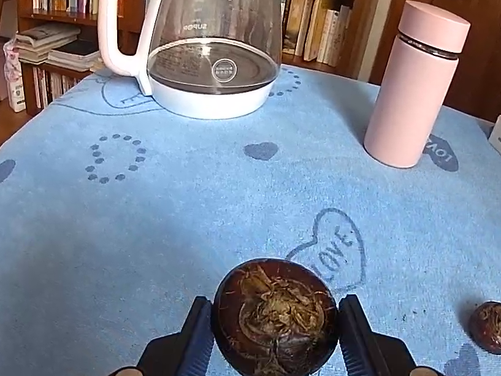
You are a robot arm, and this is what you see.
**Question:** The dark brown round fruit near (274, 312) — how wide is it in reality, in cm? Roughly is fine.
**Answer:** Roughly 4 cm.

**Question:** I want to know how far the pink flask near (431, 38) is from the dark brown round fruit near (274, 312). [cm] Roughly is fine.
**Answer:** Roughly 28 cm.

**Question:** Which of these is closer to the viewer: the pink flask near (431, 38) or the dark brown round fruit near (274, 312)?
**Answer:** The dark brown round fruit sits closer.

